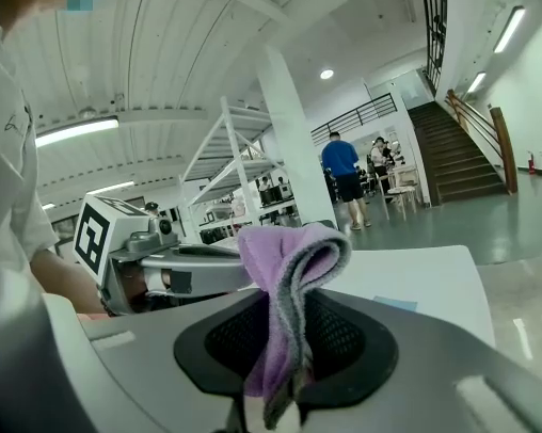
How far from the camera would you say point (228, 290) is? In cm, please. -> 13.5 cm
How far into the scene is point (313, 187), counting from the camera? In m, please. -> 1.322 m
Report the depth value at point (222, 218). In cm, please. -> 214.1 cm
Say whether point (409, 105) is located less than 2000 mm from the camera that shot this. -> no
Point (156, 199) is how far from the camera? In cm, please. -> 467.5 cm
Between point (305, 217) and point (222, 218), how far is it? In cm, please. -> 121.4 cm
